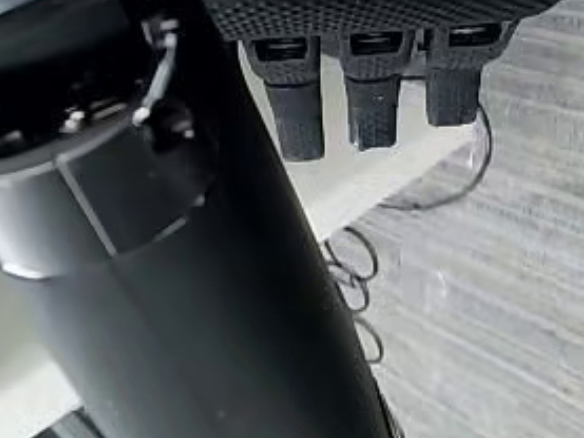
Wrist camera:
what depth is point <275, 222> at
[cm] Digits only. 7.5
From the camera's point of view, which is nearer: point <365, 114> or point <146, 436>? point <146, 436>
please estimate depth for point <163, 47>
[cm] Digits only. 6.6
I want to know how far point <365, 114> is from point <146, 436>. [cm] Digits only. 12.4
I'm trying to figure out if point <477, 215> or point <397, 367> is closer to the camera. Which? point <477, 215>
Estimate depth: point <199, 340>. [cm] Digits only. 7.1
